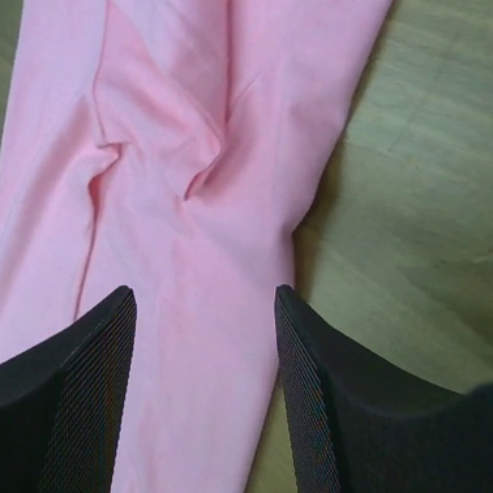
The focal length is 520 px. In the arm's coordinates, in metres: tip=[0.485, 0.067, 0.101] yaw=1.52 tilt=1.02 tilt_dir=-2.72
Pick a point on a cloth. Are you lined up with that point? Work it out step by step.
Cloth: at (194, 44)
Going straight down, the gripper lands at: (327, 274)
Error right in the image ≈ -0.060 m
Error up in the image ≈ 0.105 m
Image right, in the arm's axes = (cos(yaw), sin(yaw)) = (cos(1.52), sin(1.52)) = (0.051, 0.999)
Image up, in the arm's axes = (-sin(yaw), cos(yaw)) = (-0.999, 0.051)
Move = error right * image right + error up * image up = -0.060 * (0.051, 0.999) + 0.105 * (-0.999, 0.051) = (-0.108, -0.055) m
Target = tip + move = (0.485, 0.067) + (-0.108, -0.055) = (0.377, 0.012) m
Length of the move = sqrt((-0.108)^2 + (-0.055)^2) = 0.121 m
Lined up (within 0.02 m)? 0.121 >= 0.02, so no
